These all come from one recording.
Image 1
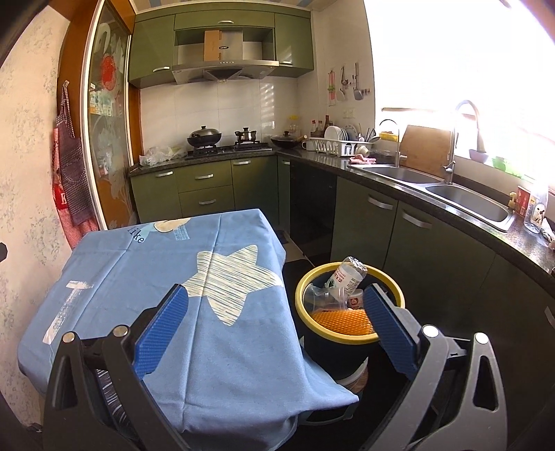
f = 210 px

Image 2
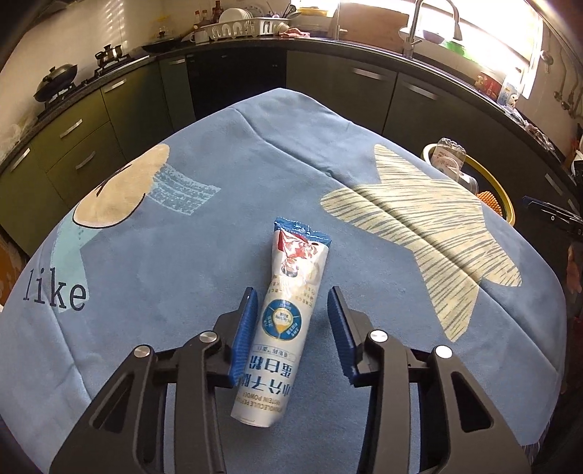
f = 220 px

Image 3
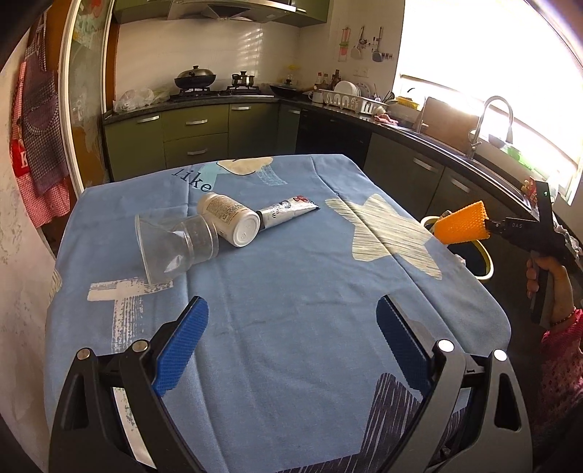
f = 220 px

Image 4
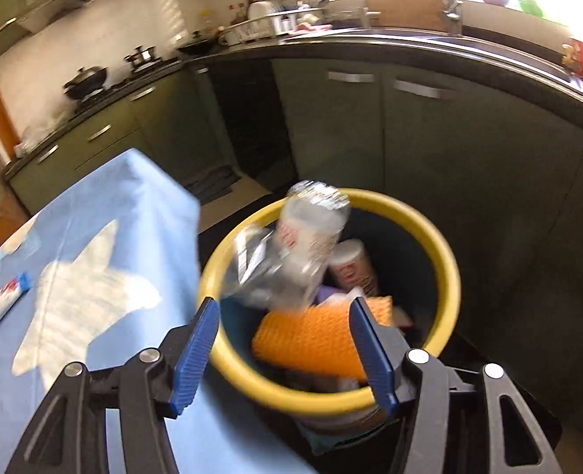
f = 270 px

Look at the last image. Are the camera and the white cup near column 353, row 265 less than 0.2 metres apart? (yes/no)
no
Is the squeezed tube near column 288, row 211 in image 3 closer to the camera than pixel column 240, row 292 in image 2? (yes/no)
no
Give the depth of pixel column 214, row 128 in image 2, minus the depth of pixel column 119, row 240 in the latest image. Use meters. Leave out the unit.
-0.03
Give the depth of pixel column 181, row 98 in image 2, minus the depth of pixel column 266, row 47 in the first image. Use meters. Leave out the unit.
-0.57
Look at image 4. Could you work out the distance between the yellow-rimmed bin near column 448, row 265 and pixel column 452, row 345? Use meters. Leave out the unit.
0.69
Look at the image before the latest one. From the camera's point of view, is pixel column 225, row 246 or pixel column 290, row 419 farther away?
pixel column 225, row 246
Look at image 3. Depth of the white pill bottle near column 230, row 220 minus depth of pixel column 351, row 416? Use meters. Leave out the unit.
0.11
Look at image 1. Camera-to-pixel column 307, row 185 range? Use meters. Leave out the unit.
1.33
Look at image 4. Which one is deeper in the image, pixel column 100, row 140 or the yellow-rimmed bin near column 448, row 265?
pixel column 100, row 140
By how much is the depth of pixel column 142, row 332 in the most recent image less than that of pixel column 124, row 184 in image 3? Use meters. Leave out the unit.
0.18
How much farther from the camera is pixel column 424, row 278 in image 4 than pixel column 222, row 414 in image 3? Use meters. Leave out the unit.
0.12
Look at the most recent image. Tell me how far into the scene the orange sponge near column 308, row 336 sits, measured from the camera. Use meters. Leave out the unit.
0.23
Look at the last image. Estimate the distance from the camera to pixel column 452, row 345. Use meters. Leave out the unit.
0.69
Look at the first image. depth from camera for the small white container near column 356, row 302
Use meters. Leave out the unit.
0.46
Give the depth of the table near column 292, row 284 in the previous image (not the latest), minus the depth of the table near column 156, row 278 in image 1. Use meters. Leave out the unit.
-0.15
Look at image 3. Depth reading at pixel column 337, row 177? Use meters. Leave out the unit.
0.47
